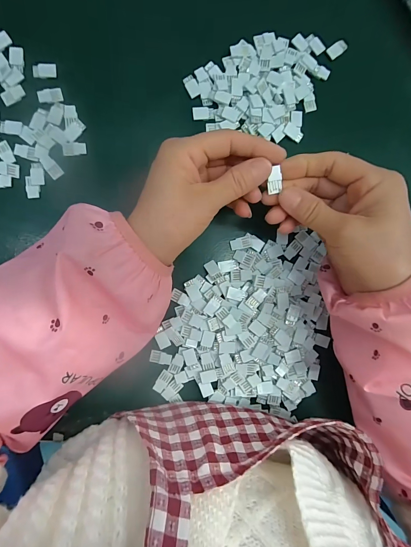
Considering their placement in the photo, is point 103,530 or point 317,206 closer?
point 103,530

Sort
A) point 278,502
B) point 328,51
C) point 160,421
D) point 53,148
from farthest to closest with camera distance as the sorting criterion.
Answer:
point 328,51 → point 53,148 → point 160,421 → point 278,502

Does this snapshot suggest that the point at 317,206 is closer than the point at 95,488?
No

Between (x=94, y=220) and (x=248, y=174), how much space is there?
0.379 feet

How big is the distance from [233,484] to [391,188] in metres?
0.230

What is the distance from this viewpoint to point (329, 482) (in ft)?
0.727

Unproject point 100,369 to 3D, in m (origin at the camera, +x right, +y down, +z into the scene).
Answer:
(-0.082, 0.075, 0.220)

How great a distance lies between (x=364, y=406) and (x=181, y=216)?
0.719 ft

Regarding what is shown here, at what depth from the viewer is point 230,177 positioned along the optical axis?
20.7 cm

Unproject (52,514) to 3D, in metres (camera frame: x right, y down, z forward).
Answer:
(-0.086, 0.135, 0.158)

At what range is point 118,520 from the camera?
6.19 inches

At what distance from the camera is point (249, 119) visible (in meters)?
0.277

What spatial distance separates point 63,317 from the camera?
181 mm

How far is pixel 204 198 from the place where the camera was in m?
0.201

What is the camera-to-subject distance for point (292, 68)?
0.924ft

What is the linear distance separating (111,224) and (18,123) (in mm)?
158

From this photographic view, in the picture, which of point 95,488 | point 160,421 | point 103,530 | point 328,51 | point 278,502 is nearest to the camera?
point 103,530

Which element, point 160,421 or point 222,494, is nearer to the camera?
point 222,494

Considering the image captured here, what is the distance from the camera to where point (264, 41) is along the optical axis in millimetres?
282

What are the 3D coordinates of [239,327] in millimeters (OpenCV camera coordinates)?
(32, 50, 265)

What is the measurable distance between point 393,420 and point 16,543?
25.1cm

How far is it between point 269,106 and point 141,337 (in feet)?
0.821

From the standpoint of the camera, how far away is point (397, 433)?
221mm
